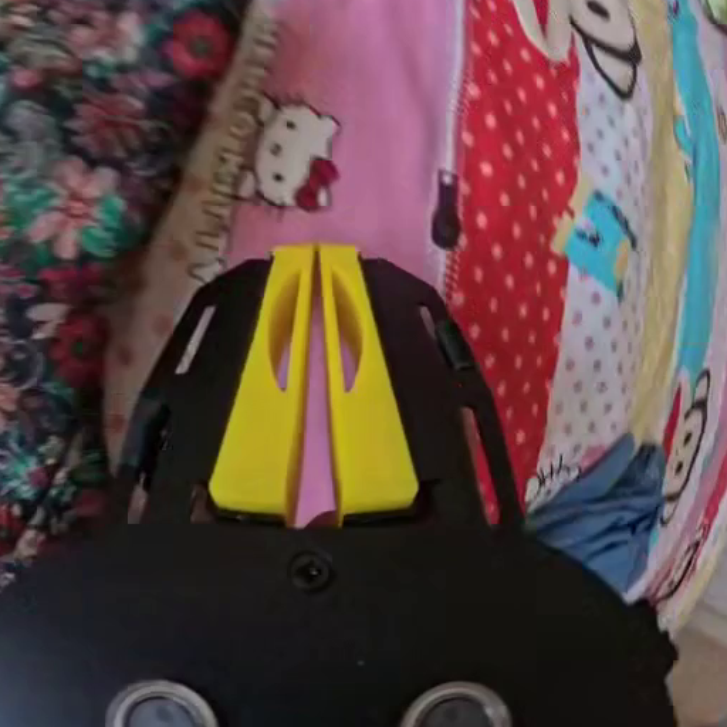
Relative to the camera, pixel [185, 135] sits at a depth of 5 inches.
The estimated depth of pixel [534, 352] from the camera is 10 inches.
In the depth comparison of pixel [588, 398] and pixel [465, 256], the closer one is pixel [465, 256].
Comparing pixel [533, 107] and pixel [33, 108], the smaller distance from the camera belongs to pixel [33, 108].
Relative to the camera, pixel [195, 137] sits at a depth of 5 inches.
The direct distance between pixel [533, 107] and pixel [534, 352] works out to 6 inches.
